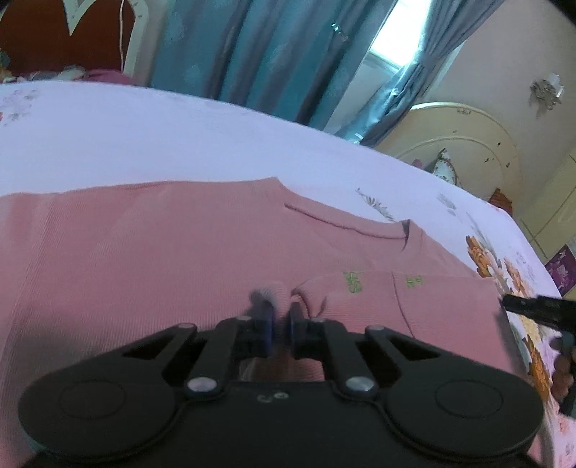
**Give a pixel on a floral bed sheet, and its distance along the optical axis in millimetres. Format: JSON**
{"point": [143, 136], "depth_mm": 228}

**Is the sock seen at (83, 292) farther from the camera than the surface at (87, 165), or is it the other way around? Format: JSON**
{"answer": null}

**Find a pink ribbed shirt and give the pixel. Format: JSON**
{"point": [143, 244]}

